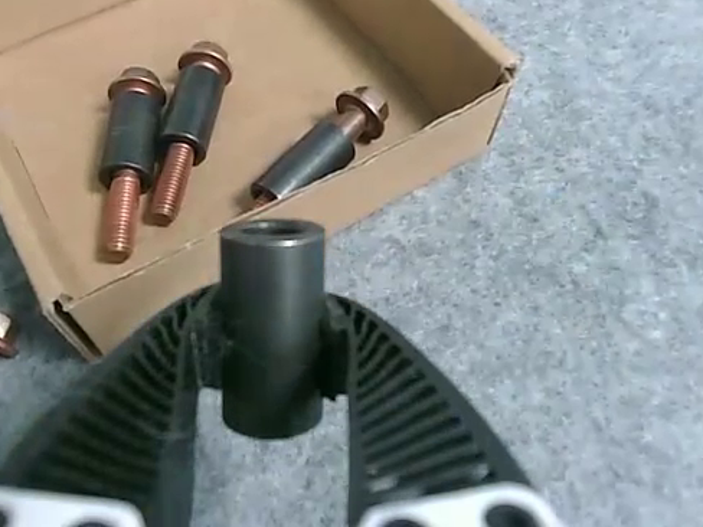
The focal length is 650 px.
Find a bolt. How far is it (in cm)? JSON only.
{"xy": [206, 74], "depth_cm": 23.5}
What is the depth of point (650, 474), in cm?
16.7
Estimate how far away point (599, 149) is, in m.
0.229
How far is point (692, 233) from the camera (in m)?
0.208
